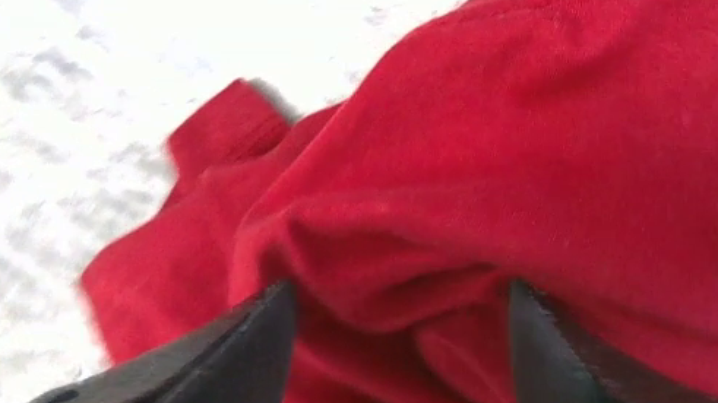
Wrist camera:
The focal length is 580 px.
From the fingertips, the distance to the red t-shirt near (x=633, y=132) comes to 70 millimeters.
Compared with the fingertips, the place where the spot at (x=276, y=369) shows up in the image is lower.
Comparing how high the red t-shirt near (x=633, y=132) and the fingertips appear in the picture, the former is higher.
